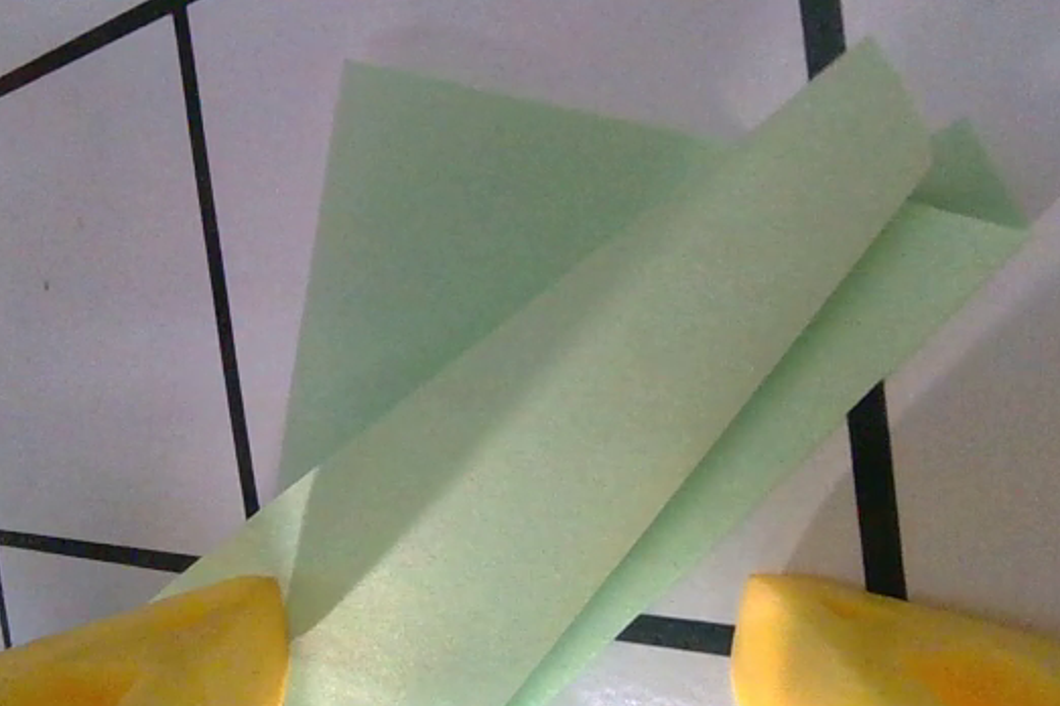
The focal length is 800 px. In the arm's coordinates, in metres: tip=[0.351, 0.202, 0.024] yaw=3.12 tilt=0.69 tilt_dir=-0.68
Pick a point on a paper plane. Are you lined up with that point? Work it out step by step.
Paper plane: at (618, 412)
Going straight down, the gripper lands at: (525, 605)
Error right in the picture ~ 0.011 m
Error up in the picture ~ 0.024 m
Picture right, in the arm's axes = (cos(yaw), sin(yaw)) = (cos(3.12), sin(3.12)) = (-1.000, 0.022)
Picture up, in the arm's axes = (-sin(yaw), cos(yaw)) = (-0.022, -1.000)
Move = error right * picture right + error up * picture up = 0.011 * (-1.000, 0.022) + 0.024 * (-0.022, -1.000) = (-0.012, -0.024) m
Goal = tip + move = (0.351, 0.202) + (-0.012, -0.024) = (0.339, 0.178) m
Distance to move = sqrt((-0.012)**2 + (-0.024)**2) = 0.027 m
Lined up (within 0.02 m)? 0.027 >= 0.02, so no
